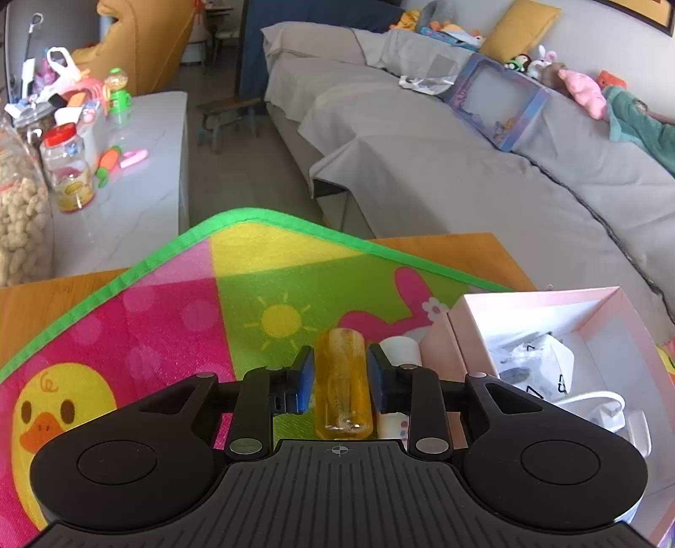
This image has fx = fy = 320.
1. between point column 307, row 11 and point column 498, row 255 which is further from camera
point column 307, row 11
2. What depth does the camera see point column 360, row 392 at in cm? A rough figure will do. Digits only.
13
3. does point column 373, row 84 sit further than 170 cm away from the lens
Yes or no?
No
